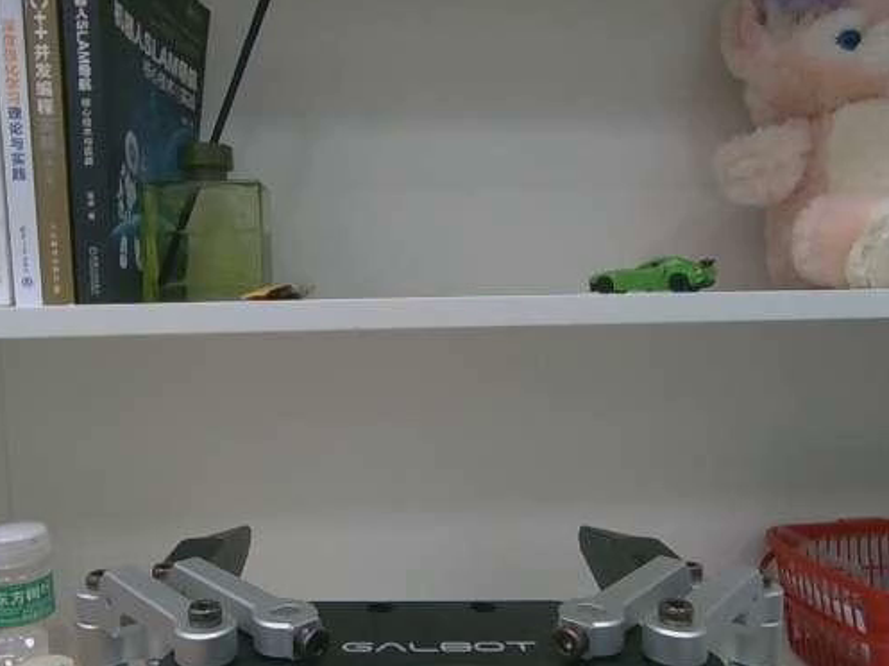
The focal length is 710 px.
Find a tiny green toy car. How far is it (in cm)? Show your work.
Location: (673, 271)
Edge pixels: (592, 276), (716, 273)
Apparent span = √((716 − 592)² + (276 − 273)²) = 124 px
True span ≈ 8.0 cm
Distance from the camera = focal length × true span / apparent span = 710 × 8.0 / 124 = 45.8 cm
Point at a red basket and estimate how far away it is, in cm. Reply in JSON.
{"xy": [855, 623], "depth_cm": 56.9}
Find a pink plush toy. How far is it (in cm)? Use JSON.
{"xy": [839, 63], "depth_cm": 55.2}
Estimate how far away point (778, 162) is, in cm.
54.2
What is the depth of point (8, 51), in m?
0.438
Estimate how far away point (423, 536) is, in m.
0.683
